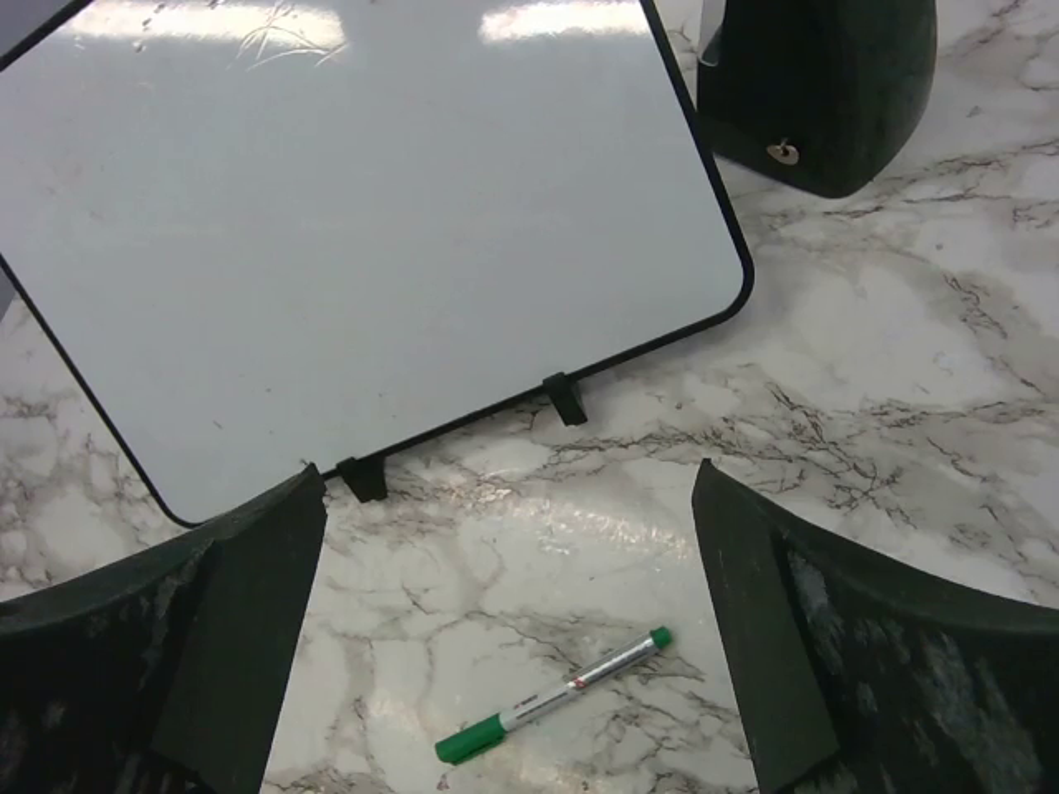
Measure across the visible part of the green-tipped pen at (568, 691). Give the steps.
True size ≈ 14.1 cm
Edges: (438, 759), (672, 637)
Size in pixels = sqrt((672 - 438)^2 + (759 - 637)^2) = 264 px
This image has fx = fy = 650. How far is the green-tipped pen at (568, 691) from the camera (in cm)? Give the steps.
Distance = focal length * true size / size in pixels = 650 * 14.1 / 264 = 34.7 cm
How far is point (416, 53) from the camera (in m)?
0.323
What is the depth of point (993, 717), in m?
0.057
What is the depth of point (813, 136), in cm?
33.7
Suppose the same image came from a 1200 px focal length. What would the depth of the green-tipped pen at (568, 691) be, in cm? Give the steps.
Distance = focal length * true size / size in pixels = 1200 * 14.1 / 264 = 64.1 cm
